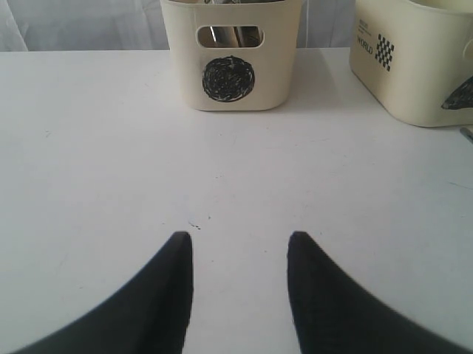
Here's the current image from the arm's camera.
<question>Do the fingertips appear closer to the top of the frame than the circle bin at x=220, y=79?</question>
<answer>no</answer>
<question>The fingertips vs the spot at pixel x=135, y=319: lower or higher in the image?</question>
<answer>higher</answer>
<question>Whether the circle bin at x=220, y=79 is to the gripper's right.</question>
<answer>no</answer>
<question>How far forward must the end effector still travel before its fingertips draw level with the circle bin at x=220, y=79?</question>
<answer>0.365 metres</answer>
